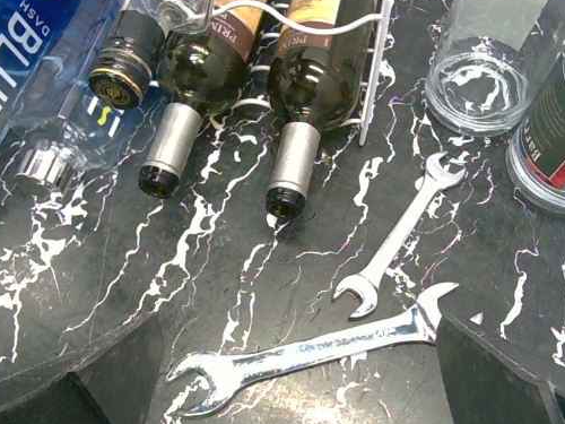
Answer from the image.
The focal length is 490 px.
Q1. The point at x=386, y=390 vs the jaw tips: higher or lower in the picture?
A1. lower

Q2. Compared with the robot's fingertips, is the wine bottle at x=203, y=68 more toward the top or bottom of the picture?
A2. top

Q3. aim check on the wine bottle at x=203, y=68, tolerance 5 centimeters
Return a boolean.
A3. false

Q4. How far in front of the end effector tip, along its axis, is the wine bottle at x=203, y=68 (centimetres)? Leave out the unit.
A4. 26.6

